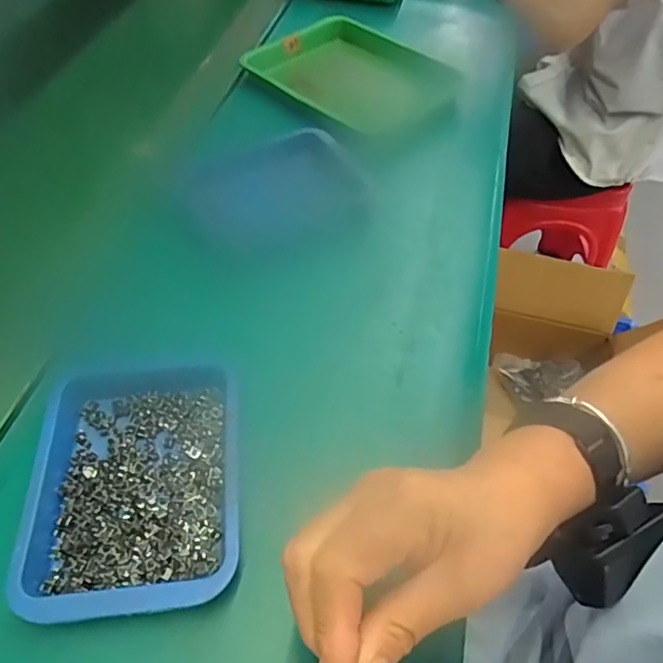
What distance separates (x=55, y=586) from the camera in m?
0.293

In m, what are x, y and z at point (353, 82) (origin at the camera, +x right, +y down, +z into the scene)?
(0.026, -0.287, 0.640)

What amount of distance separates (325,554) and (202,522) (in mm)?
146

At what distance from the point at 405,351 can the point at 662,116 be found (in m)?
0.741

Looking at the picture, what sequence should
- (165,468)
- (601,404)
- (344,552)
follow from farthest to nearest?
(165,468) → (601,404) → (344,552)

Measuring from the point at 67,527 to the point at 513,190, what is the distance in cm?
93.7

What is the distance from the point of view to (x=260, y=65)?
60.9cm

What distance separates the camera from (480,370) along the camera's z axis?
387mm

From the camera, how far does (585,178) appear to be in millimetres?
936

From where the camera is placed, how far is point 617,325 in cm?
108.3

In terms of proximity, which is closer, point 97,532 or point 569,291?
point 97,532

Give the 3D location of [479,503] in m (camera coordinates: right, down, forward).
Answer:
(0.060, 0.070, 0.219)

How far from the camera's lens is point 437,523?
20.4 cm

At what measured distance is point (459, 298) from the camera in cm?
43.3

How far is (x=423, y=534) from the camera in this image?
201 millimetres

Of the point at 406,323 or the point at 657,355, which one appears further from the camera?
the point at 406,323

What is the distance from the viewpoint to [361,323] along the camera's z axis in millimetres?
419

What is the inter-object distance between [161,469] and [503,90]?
54.4 centimetres

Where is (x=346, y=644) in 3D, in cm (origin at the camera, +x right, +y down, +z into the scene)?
(0.5, 10.8, 18.5)

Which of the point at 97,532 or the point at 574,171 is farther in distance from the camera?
the point at 574,171

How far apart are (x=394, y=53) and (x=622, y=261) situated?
3.981ft

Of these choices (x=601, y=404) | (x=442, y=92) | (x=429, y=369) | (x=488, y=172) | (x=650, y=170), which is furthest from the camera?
(x=650, y=170)

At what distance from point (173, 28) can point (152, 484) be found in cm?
112.3
